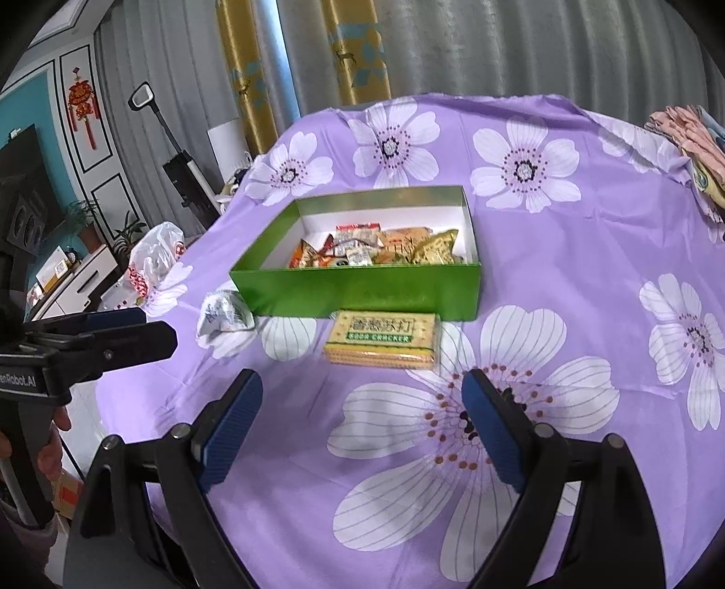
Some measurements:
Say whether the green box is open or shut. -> The green box is open at the top.
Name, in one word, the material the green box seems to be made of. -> Cardboard
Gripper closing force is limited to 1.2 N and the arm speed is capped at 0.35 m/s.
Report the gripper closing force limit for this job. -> 1.2 N
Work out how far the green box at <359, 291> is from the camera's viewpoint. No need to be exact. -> About 272 mm.
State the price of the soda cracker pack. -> Can't tell from the photo.
